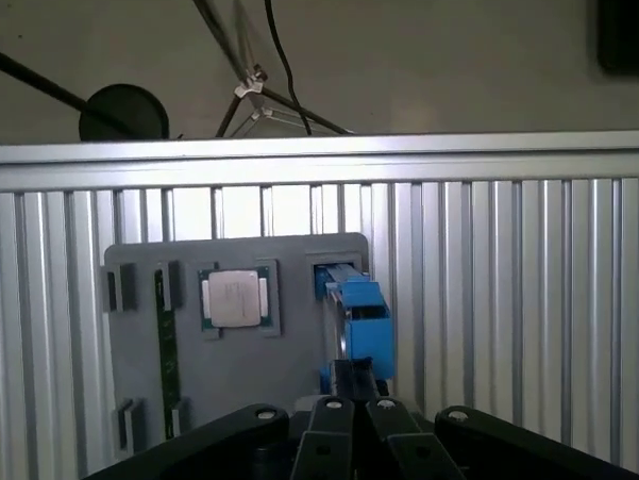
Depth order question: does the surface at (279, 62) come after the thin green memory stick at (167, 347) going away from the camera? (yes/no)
yes

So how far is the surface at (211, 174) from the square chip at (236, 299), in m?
approximately 0.102 m

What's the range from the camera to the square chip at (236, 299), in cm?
approximately 31.8 cm

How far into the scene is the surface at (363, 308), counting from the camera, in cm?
approximately 18.9 cm

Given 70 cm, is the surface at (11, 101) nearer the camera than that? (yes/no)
no

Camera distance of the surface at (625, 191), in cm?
approximately 34.0 cm

